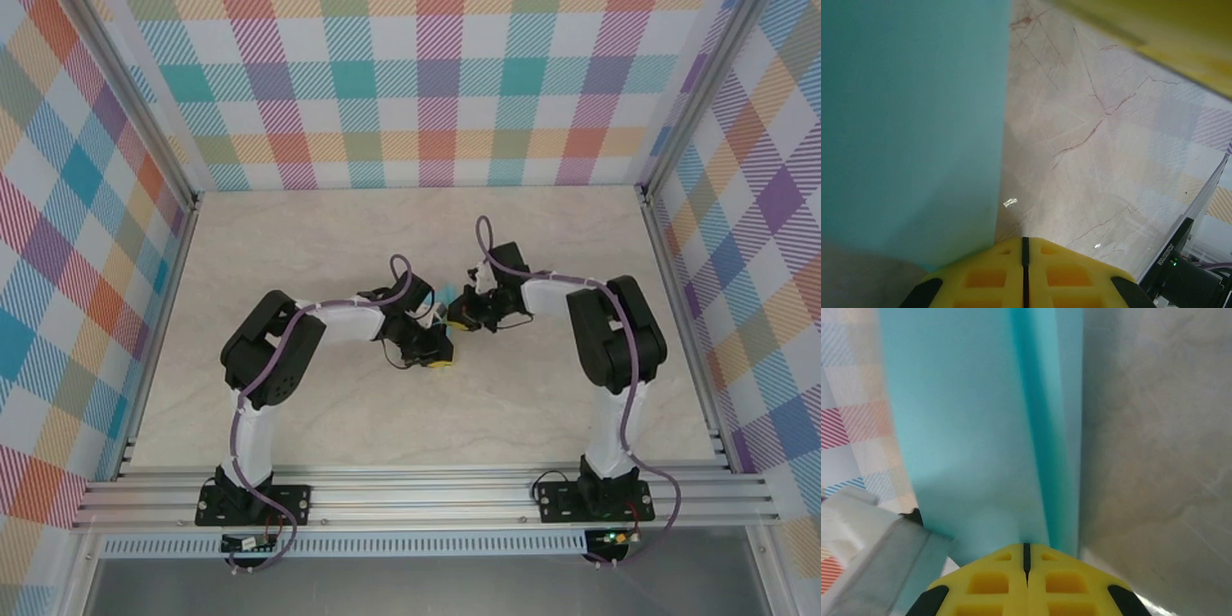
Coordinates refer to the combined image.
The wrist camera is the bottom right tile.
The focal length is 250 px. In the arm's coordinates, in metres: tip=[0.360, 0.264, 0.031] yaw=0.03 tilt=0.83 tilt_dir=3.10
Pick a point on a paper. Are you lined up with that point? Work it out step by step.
Paper: at (975, 436)
Going straight down, the gripper lands at: (1047, 544)
Offset right in the picture ≈ -0.018 m
Offset up in the picture ≈ 0.044 m
Picture right, in the arm's axes = (cos(yaw), sin(yaw)) = (cos(0.03), sin(0.03)) = (1.000, 0.030)
Picture up, in the arm's axes = (-sin(yaw), cos(yaw)) = (-0.030, 1.000)
Move = offset right · picture right + offset up · picture up = -0.018 · (1.000, 0.030) + 0.044 · (-0.030, 1.000) = (-0.019, 0.043) m
New position = tip + move = (0.360, 0.264) + (-0.019, 0.043) = (0.341, 0.307) m
Distance to move = √((-0.019)² + 0.043²) = 0.047 m
Lined up (within 0.02 m)? 0.047 ≥ 0.02, so no
